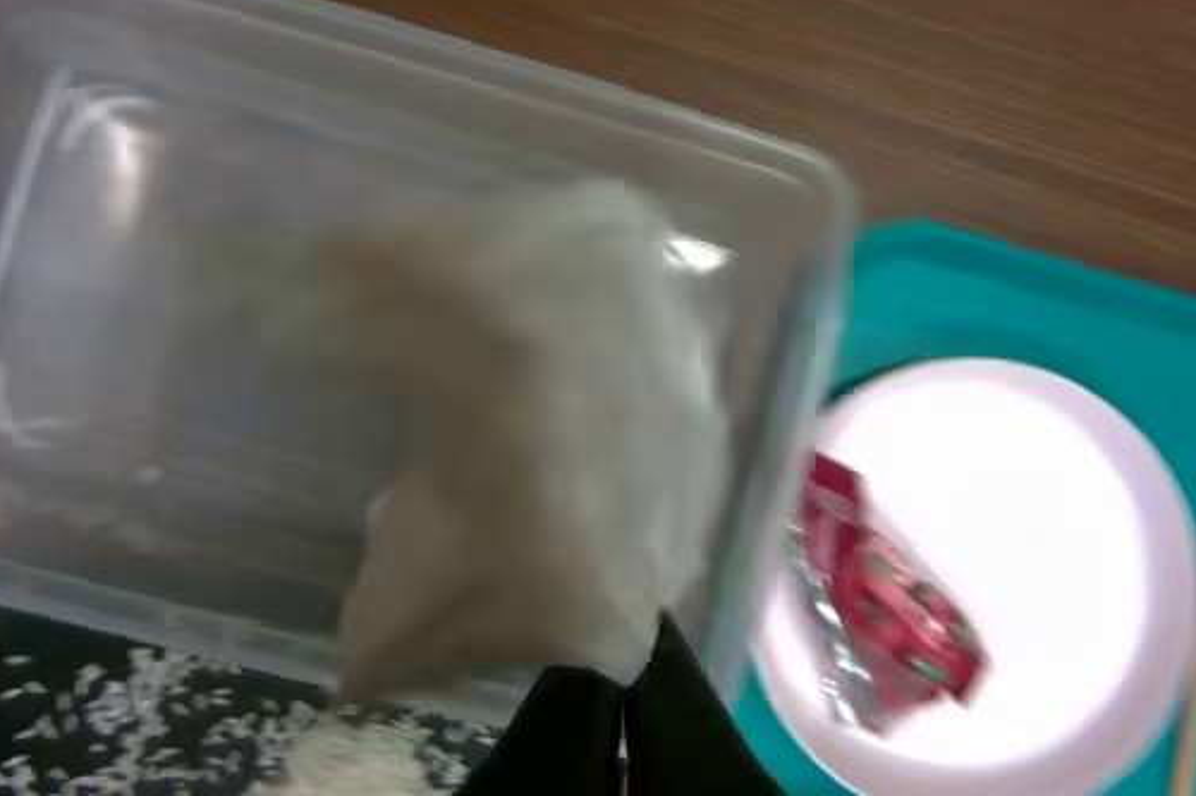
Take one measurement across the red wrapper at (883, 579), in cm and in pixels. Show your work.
Physical span ~ 10.8 cm
Opposite edges: (838, 462), (931, 700)
Apparent span = sqrt((931 - 838)**2 + (700 - 462)**2) = 256 px
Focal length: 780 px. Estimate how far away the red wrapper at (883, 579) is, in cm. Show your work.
Distance from the camera = focal length * physical span / apparent span = 780 * 10.8 / 256 = 32.9 cm
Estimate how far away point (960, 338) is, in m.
0.337
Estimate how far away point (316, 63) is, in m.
0.248
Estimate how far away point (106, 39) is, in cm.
27.2
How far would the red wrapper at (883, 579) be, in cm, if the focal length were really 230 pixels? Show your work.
Distance from the camera = focal length * physical span / apparent span = 230 * 10.8 / 256 = 9.7 cm
